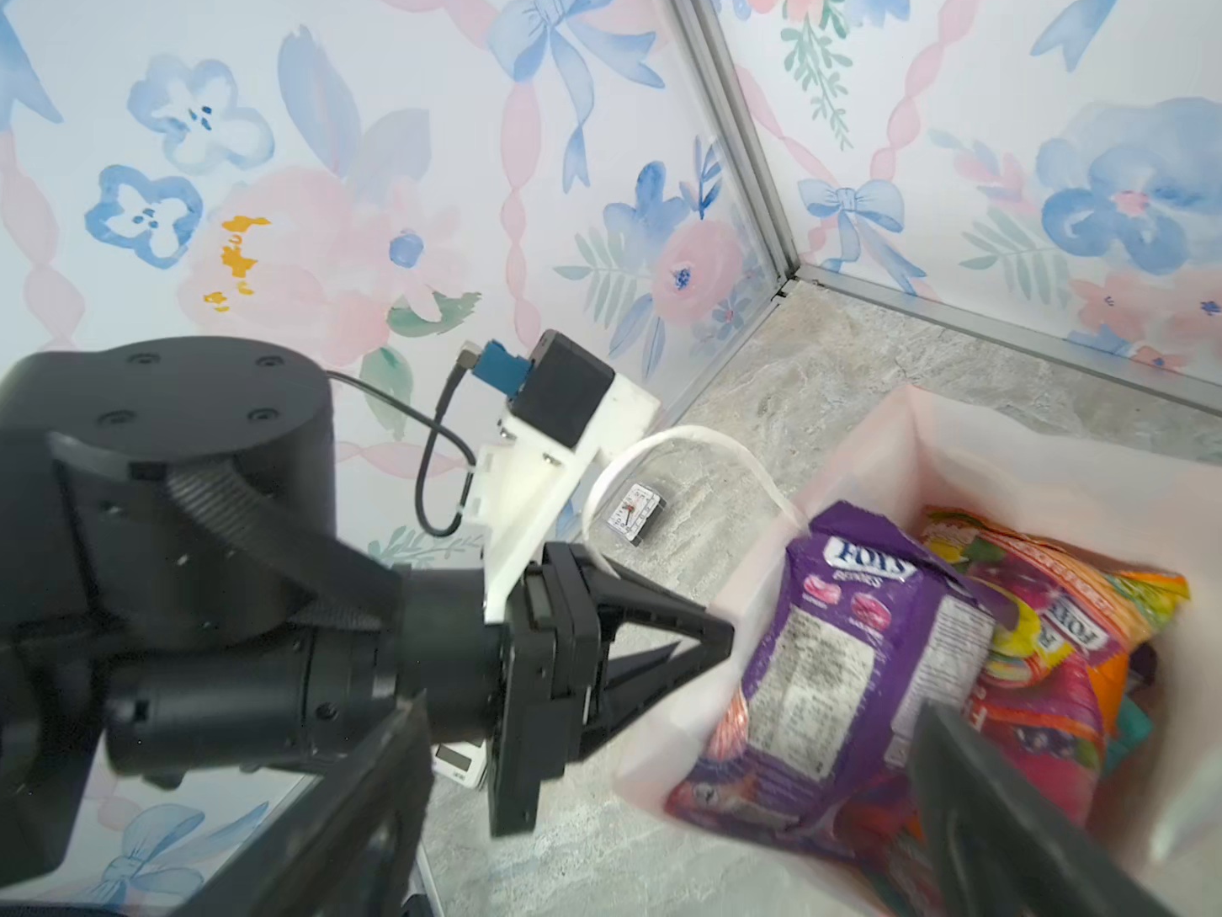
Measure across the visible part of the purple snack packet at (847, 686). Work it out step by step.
Real size ≈ 14.0 cm
Edge pixels: (771, 846), (916, 543)
Size in the image = √((916 - 771)² + (846 - 543)²) = 336 px
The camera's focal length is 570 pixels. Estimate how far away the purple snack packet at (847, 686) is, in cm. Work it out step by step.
Depth = focal length · real size / size in the image = 570 · 14.0 / 336 = 23.8 cm
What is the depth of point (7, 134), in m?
0.339
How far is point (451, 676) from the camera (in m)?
0.187
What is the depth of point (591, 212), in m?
0.608
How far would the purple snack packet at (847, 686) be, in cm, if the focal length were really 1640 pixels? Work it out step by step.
Depth = focal length · real size / size in the image = 1640 · 14.0 / 336 = 68.3 cm
